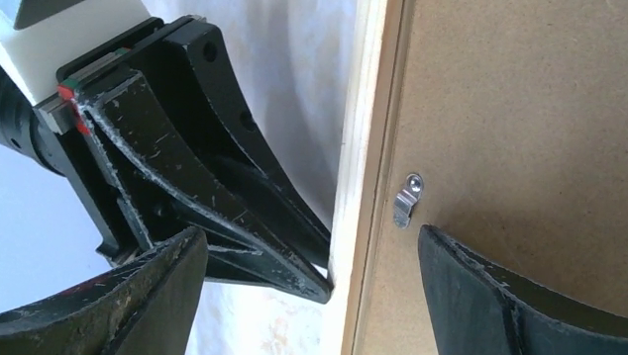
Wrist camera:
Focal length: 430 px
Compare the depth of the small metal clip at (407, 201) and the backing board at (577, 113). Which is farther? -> the small metal clip
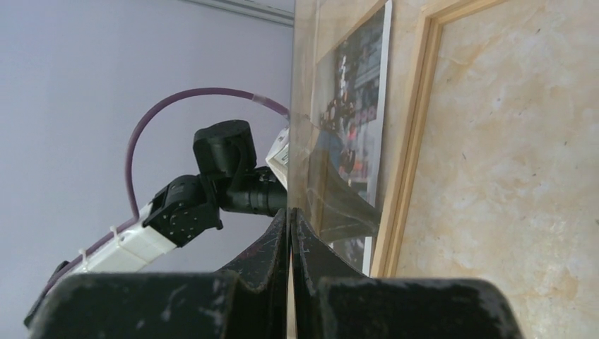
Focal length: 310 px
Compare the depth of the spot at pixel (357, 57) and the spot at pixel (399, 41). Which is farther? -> the spot at pixel (357, 57)
